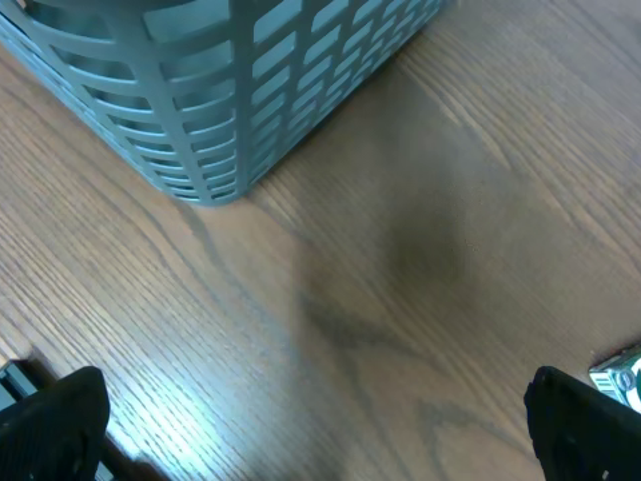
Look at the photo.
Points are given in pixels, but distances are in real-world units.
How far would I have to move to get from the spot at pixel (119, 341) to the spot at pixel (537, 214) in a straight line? Approximately 36.0 centimetres
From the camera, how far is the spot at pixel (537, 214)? Approximately 38.5 centimetres
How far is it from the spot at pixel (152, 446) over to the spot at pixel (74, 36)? Approximately 26.4 centimetres
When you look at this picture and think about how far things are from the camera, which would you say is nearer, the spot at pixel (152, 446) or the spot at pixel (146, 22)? The spot at pixel (146, 22)
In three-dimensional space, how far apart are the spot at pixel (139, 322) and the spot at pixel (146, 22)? Approximately 23.8 centimetres
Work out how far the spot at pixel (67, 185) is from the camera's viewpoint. Approximately 34.0 centimetres
